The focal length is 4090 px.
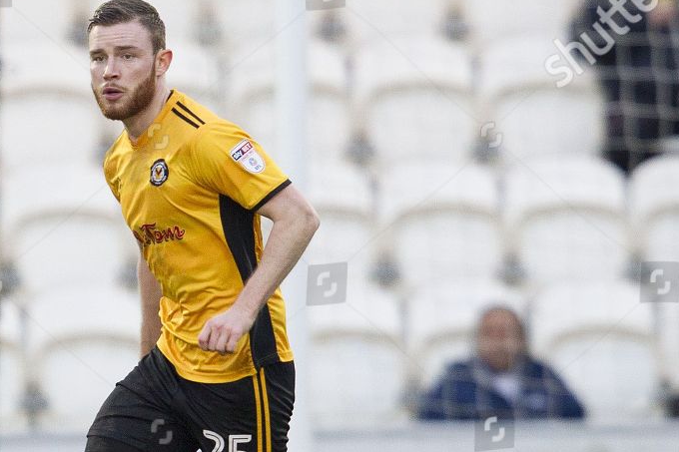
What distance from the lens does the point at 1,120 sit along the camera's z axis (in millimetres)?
21161

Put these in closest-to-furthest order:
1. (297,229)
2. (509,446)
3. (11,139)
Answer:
(297,229)
(509,446)
(11,139)

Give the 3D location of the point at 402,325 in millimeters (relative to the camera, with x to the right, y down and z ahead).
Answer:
(298, 469, 19215)

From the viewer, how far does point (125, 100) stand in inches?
381

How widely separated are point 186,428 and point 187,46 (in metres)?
10.9

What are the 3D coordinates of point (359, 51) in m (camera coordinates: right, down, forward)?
(0.10, -0.90, 21.01)

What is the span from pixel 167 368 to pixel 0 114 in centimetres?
1114

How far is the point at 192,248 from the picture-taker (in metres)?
9.90

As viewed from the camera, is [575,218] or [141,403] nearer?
[141,403]

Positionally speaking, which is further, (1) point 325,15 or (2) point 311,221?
(1) point 325,15

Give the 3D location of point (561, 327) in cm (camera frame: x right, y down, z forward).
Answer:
(104, 47, 1908)

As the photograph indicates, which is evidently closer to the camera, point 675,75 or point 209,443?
point 209,443

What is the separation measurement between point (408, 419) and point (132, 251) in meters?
2.16

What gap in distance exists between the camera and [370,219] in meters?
19.6

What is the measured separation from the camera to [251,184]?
972 cm

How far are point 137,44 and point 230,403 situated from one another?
36.0 inches

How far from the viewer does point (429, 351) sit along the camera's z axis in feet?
62.9

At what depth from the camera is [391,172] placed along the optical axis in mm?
20053

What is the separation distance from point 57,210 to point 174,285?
9.86 m

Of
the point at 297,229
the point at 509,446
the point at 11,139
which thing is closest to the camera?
the point at 297,229

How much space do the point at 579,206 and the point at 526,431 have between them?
2.14 m

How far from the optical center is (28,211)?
19858 millimetres

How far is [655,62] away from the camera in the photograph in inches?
783
